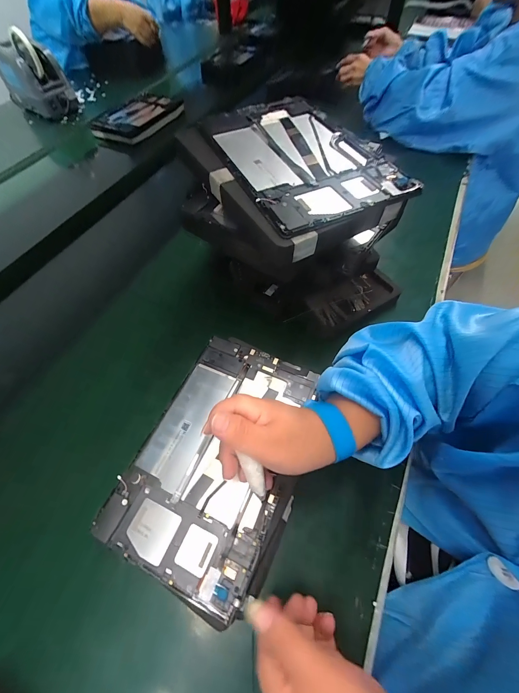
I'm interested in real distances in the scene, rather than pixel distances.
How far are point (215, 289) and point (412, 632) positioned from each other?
46.0cm

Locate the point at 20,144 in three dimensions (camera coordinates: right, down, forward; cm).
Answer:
(-80.9, -67.0, 94.6)

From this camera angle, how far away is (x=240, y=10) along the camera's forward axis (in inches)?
55.53

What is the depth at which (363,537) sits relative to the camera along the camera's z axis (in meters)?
0.281

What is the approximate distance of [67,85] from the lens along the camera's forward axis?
836mm

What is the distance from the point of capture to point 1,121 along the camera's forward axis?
35.41 inches

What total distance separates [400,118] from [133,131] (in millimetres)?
672

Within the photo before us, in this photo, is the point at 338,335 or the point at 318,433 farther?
the point at 338,335

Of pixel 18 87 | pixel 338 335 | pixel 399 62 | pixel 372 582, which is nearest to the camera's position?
pixel 372 582

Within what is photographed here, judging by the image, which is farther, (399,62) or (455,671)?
(399,62)

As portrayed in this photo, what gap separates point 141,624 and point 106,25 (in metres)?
1.632

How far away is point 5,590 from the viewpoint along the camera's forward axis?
294mm

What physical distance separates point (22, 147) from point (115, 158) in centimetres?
31.4

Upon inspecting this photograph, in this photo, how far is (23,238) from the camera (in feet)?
3.515

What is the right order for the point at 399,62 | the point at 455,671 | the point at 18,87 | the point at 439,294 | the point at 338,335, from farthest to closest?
the point at 18,87 → the point at 399,62 → the point at 439,294 → the point at 338,335 → the point at 455,671

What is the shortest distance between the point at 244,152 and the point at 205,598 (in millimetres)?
434

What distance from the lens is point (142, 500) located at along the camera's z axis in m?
0.251

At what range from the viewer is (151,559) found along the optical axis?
226 mm

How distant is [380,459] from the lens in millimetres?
233

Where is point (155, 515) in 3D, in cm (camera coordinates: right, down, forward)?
(-9.9, 16.0, 24.5)

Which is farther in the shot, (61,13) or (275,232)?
(61,13)

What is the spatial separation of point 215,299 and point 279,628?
0.390m

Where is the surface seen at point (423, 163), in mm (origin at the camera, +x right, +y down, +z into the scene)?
(402, -442, 715)
